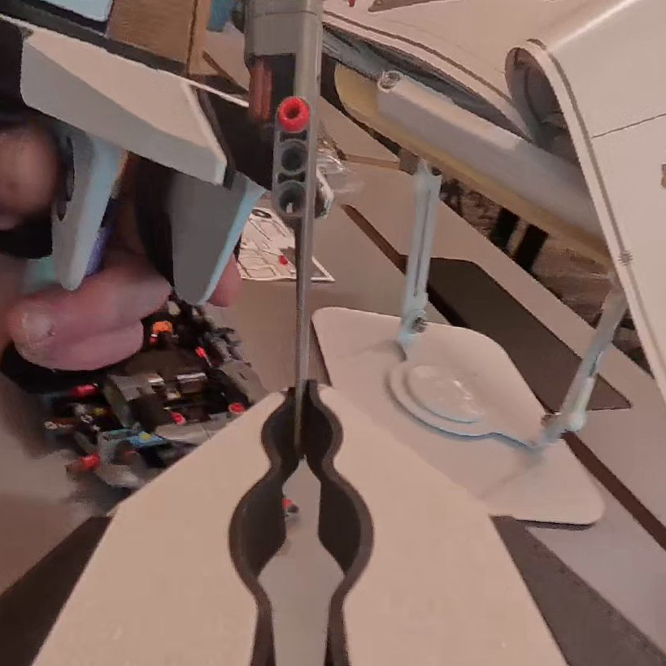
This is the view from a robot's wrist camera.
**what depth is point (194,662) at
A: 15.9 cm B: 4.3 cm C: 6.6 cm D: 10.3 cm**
C

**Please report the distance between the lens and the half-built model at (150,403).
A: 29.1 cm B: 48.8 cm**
A

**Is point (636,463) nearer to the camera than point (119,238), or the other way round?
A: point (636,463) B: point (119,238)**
B

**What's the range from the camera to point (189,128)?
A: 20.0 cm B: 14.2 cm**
B

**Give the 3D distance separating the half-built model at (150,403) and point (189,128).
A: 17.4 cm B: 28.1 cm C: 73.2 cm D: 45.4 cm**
A

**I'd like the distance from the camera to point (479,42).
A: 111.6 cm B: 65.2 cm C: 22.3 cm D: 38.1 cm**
D

